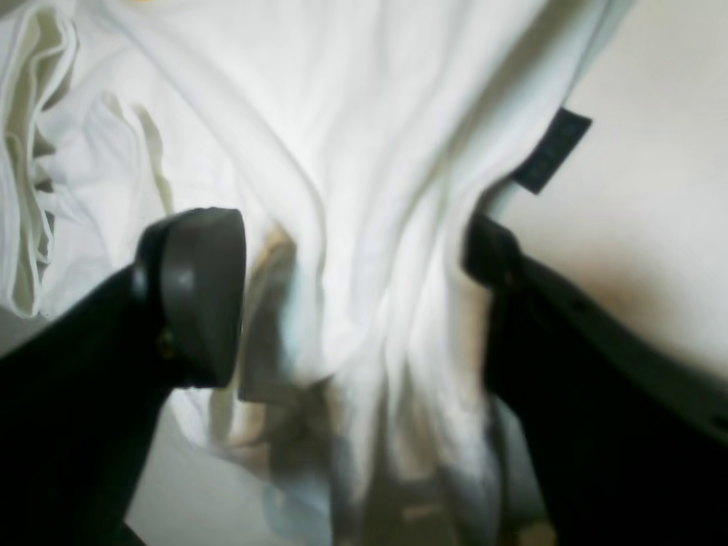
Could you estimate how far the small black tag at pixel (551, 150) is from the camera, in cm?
9.1 centimetres or so.
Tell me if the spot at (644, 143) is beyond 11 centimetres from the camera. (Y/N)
N.
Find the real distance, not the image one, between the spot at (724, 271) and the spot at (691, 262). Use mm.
5 millimetres
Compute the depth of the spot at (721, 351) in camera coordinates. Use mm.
Roughly 84 millimetres from the viewpoint.
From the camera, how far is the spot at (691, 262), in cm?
Depth: 8.6 centimetres.
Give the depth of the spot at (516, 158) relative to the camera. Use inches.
Maybe 3.5 inches.
